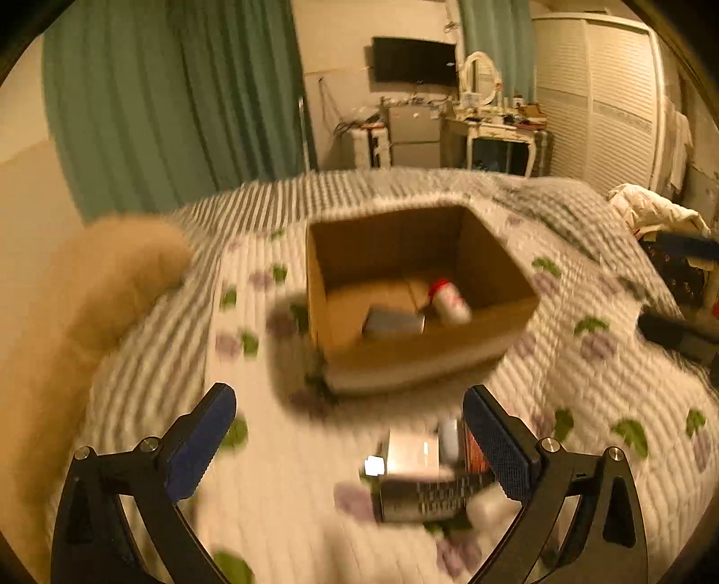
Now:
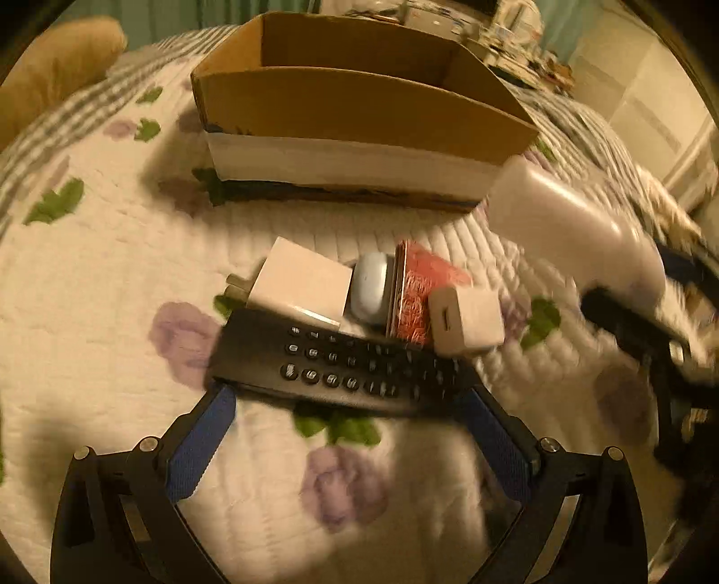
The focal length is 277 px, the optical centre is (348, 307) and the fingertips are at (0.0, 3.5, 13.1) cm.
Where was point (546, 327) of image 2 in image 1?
[565, 430]
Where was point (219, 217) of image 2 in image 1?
[341, 417]
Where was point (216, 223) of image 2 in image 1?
[341, 423]
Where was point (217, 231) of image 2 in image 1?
[343, 428]
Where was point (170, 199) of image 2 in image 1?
[306, 412]
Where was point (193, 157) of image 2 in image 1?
[297, 366]
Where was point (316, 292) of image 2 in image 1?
[421, 458]
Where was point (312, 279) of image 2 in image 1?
[417, 451]
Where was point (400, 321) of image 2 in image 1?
[472, 459]
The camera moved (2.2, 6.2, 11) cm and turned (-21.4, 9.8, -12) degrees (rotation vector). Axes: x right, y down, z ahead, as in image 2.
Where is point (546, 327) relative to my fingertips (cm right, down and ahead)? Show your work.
Same point in image 1: (565, 430)
Lens distortion: too large to triangulate
Estimated depth: about 15.1 cm
Right of the camera: about 13.4 cm
Down from the camera: about 1.4 cm
From the fingertips = (right, down, depth) - fingertips = (13.4, 1.4, 15.1) - (0.0, 3.5, 13.1) = (13.4, -2.1, 2.0) cm
Would the fingertips close on that exact spot? no
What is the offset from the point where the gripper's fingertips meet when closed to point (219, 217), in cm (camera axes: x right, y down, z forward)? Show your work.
Same point in image 1: (341, 417)
Lens distortion: too large to triangulate
Estimated depth: about 17.1 cm
Right of the camera: about -9.0 cm
Down from the camera: about -6.3 cm
From the fingertips = (right, down, depth) - fingertips = (-9.0, -6.3, 17.1) - (0.0, 3.5, 13.1) = (-9.0, -9.8, 4.0) cm
Would the fingertips close on that exact spot? no
